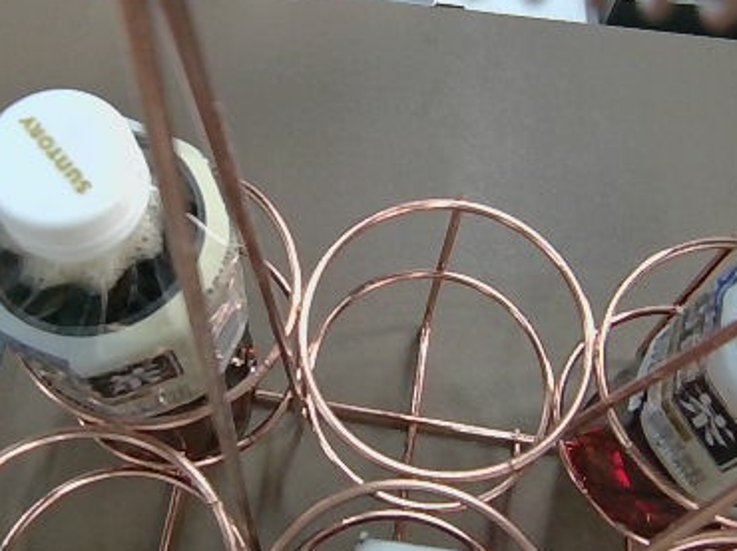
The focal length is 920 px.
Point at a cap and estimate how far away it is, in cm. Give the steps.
Location: (64, 174)
Edges: (25, 98), (102, 253)
Size in the image = √((102 - 25)² + (253 - 98)²) = 173 px
Physical size ≈ 3.5 cm
Distance from the camera = focal length · physical size / size in the image = 920 · 3.5 / 173 = 18.6 cm
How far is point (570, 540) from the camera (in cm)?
35.3
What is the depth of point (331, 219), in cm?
40.8
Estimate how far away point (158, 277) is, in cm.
20.9
